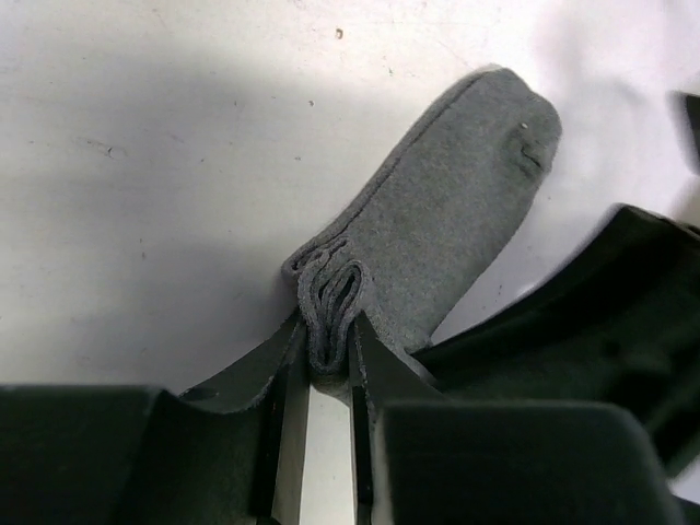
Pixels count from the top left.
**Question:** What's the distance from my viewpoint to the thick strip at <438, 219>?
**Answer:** Around 180mm.

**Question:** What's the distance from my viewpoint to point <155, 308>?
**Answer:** Around 118mm.

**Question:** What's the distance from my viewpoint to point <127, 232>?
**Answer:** Around 107mm.

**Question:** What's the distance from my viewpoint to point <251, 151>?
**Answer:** Around 123mm.

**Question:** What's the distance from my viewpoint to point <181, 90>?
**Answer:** Around 106mm.

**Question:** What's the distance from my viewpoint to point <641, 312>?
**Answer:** Around 149mm.

